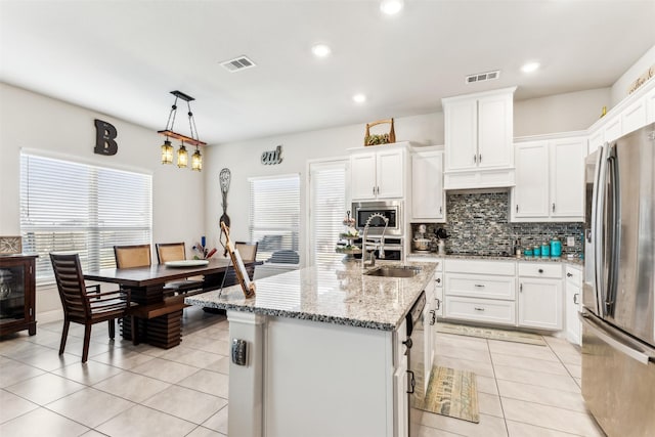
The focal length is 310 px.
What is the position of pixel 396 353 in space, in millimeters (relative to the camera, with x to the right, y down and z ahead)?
(275, 538, 1234)

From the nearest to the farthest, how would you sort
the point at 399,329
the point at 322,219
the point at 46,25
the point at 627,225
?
the point at 399,329 → the point at 627,225 → the point at 46,25 → the point at 322,219

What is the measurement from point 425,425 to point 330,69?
3141 millimetres

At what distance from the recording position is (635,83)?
9.10ft

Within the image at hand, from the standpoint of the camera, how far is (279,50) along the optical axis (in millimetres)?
2832

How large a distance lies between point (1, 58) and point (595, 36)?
5.42 m

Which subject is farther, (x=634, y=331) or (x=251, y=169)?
(x=251, y=169)

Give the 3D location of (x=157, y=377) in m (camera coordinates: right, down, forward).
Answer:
(-1.39, 1.30, 2.54)

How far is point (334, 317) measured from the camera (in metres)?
1.22

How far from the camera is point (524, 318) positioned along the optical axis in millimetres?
3541

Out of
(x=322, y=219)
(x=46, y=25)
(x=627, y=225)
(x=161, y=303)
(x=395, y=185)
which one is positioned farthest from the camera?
(x=322, y=219)

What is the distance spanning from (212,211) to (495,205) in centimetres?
501

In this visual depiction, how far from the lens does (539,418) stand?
203 cm

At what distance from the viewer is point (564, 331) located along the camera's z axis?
3400 mm

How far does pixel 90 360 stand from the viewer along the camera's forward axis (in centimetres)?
282

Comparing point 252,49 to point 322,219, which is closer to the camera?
point 252,49

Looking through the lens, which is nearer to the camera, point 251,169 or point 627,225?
point 627,225

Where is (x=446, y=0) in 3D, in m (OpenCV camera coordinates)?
(0.85, -1.55, 2.20)

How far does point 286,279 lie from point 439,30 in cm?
234

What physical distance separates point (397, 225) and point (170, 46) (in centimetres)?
310

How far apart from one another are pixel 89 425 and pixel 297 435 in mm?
1493

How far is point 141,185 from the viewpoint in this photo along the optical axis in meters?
5.09

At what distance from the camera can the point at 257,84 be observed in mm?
3539
